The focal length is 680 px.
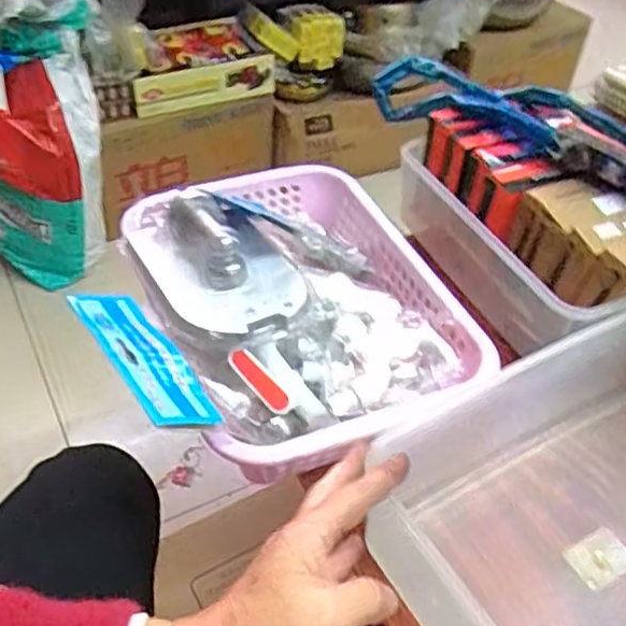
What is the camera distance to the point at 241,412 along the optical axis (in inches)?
18.28

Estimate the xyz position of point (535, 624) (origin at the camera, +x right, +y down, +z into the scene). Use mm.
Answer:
(143, 200, 436)

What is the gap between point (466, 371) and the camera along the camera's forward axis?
0.50 m

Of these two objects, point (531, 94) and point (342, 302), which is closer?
point (342, 302)

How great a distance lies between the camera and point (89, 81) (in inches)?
47.88

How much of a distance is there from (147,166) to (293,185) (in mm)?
845

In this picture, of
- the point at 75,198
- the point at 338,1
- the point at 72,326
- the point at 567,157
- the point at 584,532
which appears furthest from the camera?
the point at 338,1

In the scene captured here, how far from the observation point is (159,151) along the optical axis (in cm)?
140.5

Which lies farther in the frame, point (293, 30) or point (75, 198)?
point (293, 30)

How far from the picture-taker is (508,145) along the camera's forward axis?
653 mm

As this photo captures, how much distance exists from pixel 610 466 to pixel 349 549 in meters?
0.24

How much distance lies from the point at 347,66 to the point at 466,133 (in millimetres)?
924

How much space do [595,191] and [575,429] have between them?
21.0 cm

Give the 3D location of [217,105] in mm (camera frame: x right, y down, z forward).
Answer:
(-194, -421, 1399)

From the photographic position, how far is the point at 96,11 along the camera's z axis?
1290 millimetres

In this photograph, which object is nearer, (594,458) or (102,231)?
(594,458)

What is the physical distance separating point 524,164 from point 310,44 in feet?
3.23

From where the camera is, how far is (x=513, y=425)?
51.9 centimetres

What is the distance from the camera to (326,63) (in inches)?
61.82

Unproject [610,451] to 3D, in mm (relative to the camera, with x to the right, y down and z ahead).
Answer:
(235, 109, 541)

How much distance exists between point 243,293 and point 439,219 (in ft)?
0.93

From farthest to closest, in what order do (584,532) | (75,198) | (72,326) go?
(72,326), (75,198), (584,532)

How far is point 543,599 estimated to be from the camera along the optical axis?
0.45 meters
